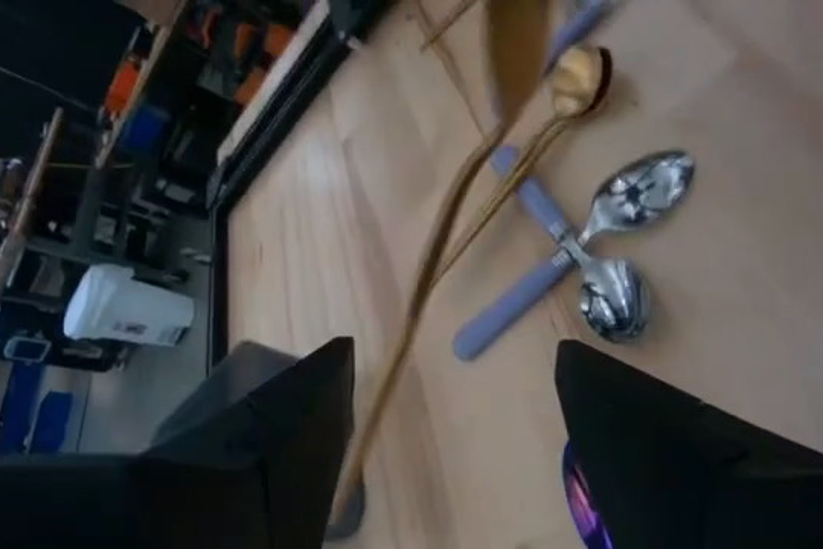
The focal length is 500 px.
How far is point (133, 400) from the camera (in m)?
3.742
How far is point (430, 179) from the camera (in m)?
0.384
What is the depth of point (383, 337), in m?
0.370
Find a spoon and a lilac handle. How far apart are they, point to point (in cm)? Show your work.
Spoon: at (642, 191), depth ≈ 24.7 cm
Lilac handle: at (480, 333), depth ≈ 29.6 cm
Gap in the image plane ≈ 10.7 cm
Depth gap = 29.6 - 24.7 = 4.9 cm
Distance = sqrt(gap in the image plane^2 + depth gap^2) = sqrt(10.7^2 + 4.9^2) = 11.8 cm
